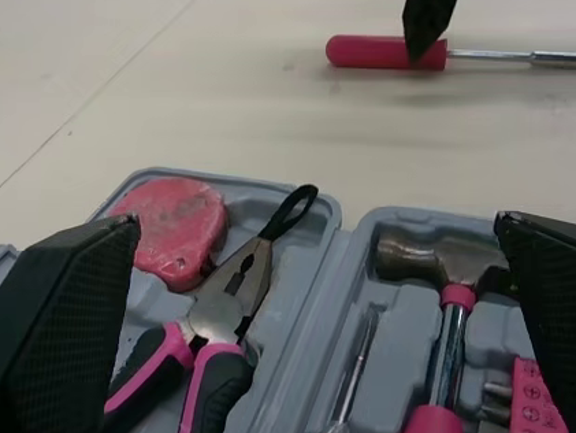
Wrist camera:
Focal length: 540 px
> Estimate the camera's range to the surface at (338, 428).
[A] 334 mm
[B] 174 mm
[B] 174 mm
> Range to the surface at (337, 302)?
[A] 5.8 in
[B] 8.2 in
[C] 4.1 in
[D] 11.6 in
[B] 8.2 in
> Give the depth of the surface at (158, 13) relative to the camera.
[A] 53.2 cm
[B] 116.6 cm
[A] 53.2 cm
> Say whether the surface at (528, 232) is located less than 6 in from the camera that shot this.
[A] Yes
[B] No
[A] Yes
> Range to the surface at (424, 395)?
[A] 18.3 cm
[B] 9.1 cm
[A] 18.3 cm
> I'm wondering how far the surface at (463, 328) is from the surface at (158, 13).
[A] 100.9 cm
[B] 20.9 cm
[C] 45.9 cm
[C] 45.9 cm
